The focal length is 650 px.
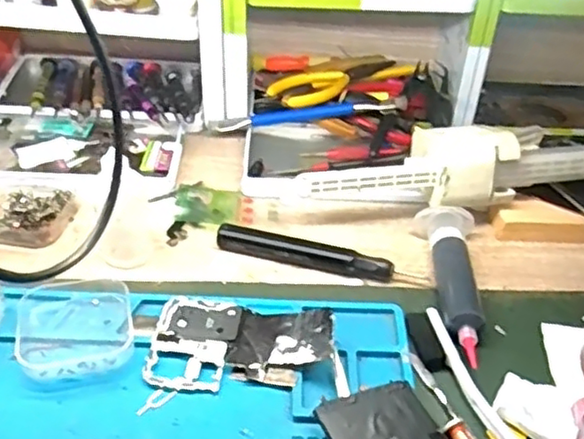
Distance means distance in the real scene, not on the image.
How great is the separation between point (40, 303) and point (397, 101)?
32.5 cm

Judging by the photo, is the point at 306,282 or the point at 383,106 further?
the point at 383,106

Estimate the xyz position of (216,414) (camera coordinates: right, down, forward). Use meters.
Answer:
(-0.041, 0.107, 0.353)

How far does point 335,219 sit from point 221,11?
18.6 centimetres

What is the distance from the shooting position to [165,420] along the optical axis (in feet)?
1.14

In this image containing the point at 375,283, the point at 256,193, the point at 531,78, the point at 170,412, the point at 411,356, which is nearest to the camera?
the point at 170,412

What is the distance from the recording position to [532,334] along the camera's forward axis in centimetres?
41.4

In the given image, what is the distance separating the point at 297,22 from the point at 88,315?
390mm

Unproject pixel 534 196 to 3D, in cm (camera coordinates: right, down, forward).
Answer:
(18.8, -1.7, 50.3)

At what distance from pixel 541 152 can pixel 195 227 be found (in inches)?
10.25

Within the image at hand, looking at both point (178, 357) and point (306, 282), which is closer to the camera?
point (178, 357)

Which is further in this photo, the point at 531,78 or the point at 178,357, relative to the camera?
the point at 531,78

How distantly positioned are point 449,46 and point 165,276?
1.117 ft

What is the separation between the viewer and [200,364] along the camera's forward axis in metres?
0.38

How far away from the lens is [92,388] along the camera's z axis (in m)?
0.36

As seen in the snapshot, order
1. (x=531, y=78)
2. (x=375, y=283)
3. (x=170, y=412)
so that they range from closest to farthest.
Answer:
(x=170, y=412), (x=375, y=283), (x=531, y=78)

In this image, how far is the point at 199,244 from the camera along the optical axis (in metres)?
0.47

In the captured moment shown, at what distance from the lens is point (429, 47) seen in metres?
0.64

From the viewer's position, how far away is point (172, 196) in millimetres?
504

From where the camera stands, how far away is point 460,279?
16.87 inches

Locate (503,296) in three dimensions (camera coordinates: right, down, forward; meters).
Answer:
(0.144, 0.052, 0.442)

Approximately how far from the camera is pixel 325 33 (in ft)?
2.17
